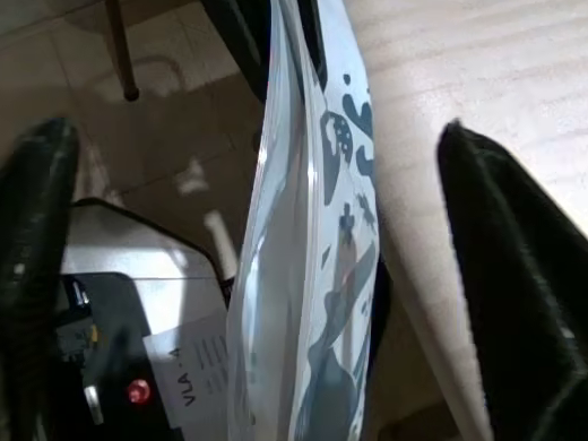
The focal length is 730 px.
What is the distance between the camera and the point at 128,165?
41.94 inches

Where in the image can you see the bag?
[302,297]

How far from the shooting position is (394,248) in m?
0.35

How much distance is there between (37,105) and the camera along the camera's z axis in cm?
108.2

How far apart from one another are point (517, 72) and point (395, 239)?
9.3cm

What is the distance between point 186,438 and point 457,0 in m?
0.59

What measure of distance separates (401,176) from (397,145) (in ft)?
0.05

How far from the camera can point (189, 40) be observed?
1.11m

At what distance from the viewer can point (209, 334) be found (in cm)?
81.5

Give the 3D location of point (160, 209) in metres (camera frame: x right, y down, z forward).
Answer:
(-0.199, -0.016, 1.056)

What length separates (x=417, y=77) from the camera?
340mm

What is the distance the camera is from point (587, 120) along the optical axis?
0.34 metres

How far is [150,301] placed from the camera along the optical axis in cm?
81.6

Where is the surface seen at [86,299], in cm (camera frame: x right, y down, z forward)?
(-24.0, 9.0, 82.5)
